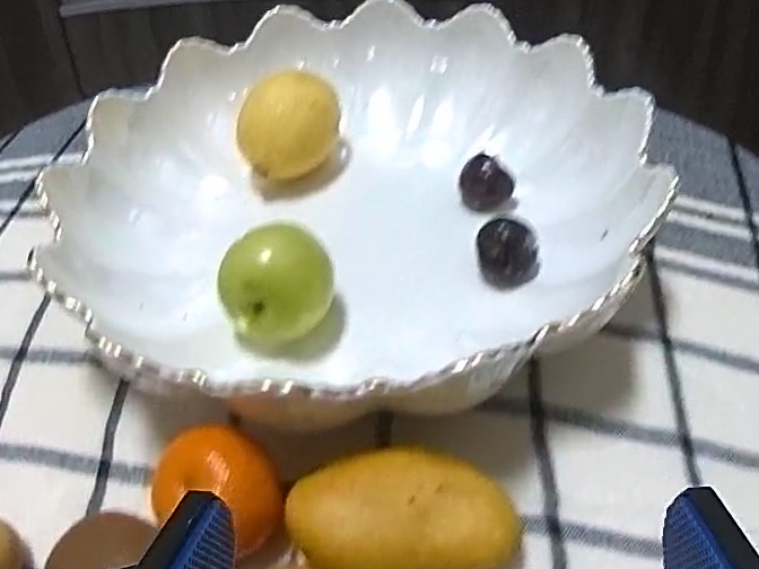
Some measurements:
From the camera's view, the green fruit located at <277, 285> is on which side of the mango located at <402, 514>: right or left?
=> Left.
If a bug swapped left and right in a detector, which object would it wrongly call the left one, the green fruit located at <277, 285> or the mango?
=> The mango.
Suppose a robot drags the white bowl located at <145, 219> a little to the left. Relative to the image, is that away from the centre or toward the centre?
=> Away from the centre.
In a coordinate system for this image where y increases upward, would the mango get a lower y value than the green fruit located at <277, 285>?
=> Yes.
